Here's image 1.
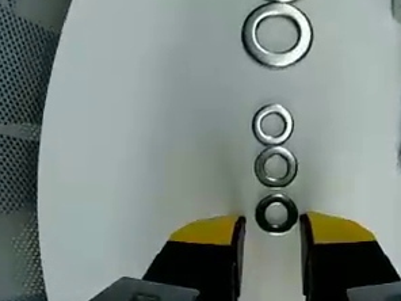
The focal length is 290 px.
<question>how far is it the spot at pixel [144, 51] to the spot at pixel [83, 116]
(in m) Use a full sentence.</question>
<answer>The real-world distance between the spot at pixel [144, 51] and the spot at pixel [83, 116] is approximately 0.050 meters.</answer>
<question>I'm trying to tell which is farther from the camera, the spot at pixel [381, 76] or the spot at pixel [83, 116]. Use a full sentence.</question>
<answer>Of the spot at pixel [381, 76] and the spot at pixel [83, 116], the camera is farther from the spot at pixel [83, 116].</answer>
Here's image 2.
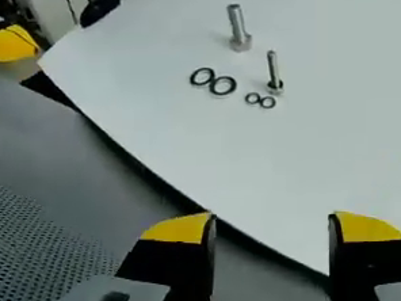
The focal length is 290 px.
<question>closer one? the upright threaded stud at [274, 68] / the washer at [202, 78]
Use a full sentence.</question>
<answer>Of the upright threaded stud at [274, 68] and the washer at [202, 78], the shallower in depth is the upright threaded stud.</answer>
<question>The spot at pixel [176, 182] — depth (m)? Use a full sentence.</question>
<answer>The camera is separated from the spot at pixel [176, 182] by 0.307 meters.</answer>
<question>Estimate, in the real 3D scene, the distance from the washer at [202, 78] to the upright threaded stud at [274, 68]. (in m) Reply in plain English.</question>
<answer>Straight-line distance, the washer at [202, 78] to the upright threaded stud at [274, 68]: 0.107 meters.</answer>
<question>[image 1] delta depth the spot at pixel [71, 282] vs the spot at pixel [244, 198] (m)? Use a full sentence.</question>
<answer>How much farther the spot at pixel [71, 282] is than the spot at pixel [244, 198] from the camera: 0.021 meters.</answer>
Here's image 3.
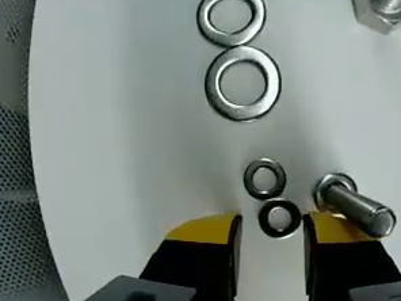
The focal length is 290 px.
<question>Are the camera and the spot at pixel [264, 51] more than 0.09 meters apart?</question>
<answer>Yes</answer>
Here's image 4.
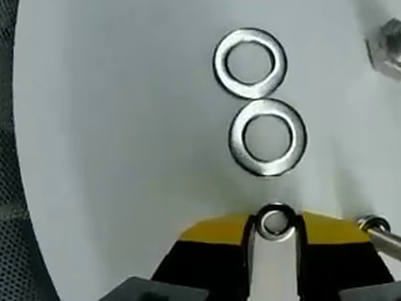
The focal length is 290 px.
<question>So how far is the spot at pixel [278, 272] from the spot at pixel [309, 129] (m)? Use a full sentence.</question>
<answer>In the real scene, the spot at pixel [278, 272] and the spot at pixel [309, 129] are separated by 0.072 meters, point to point.</answer>
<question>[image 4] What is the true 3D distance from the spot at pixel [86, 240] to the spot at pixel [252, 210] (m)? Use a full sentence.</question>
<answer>The spot at pixel [86, 240] and the spot at pixel [252, 210] are 0.085 meters apart.</answer>
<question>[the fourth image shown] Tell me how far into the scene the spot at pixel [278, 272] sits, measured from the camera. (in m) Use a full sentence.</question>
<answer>Looking through the camera, the spot at pixel [278, 272] is about 0.127 meters away.</answer>
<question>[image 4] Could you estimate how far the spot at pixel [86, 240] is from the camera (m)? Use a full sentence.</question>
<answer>The distance from the camera to the spot at pixel [86, 240] is 0.135 meters.</answer>
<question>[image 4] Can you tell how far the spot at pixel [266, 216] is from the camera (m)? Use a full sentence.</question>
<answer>The distance between the lens and the spot at pixel [266, 216] is 0.127 meters.</answer>
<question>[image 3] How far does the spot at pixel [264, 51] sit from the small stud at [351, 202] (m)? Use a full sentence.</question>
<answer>As the crow flies, the small stud at [351, 202] to the spot at pixel [264, 51] is 0.081 meters.</answer>
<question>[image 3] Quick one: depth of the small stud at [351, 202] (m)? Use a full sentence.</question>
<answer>The estimated depth of the small stud at [351, 202] from the camera is 0.089 meters.</answer>
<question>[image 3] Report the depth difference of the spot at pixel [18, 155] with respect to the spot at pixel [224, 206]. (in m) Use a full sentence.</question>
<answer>From the camera, the spot at pixel [18, 155] is more distant than the spot at pixel [224, 206] by 0.043 meters.</answer>
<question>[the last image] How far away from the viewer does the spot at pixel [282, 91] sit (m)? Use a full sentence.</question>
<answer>By my estimate, the spot at pixel [282, 91] is 0.128 meters from the camera.</answer>
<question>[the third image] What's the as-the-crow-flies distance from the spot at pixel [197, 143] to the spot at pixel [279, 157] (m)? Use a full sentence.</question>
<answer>Measured in 3D, the distance from the spot at pixel [197, 143] to the spot at pixel [279, 157] is 0.039 meters.</answer>
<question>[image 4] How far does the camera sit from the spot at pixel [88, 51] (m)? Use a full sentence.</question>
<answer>Relative to the camera, the spot at pixel [88, 51] sits at a depth of 0.137 meters.</answer>
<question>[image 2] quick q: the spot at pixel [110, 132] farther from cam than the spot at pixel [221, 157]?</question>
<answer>Yes</answer>
